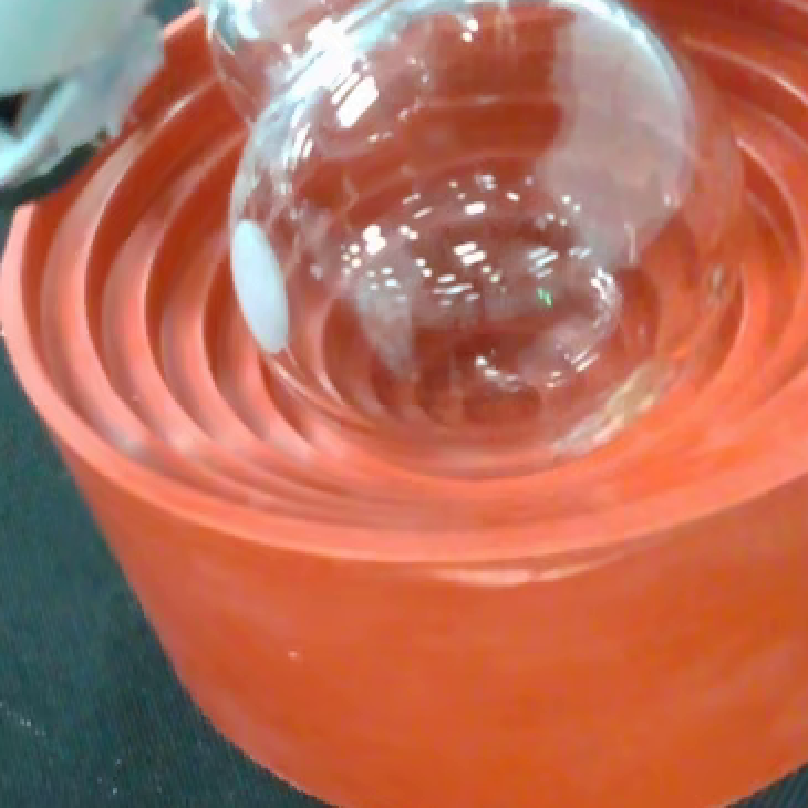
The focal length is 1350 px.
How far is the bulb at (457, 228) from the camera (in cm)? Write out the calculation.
True span ≈ 4.8 cm
Opposite edges: (231, 228), (740, 228)
Apparent span = 740 - 231 = 509 px
Depth = focal length · true span / apparent span = 1350 · 4.8 / 509 = 12.7 cm
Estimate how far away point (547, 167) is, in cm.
12.7
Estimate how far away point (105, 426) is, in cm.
12.4
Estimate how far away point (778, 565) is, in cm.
10.6
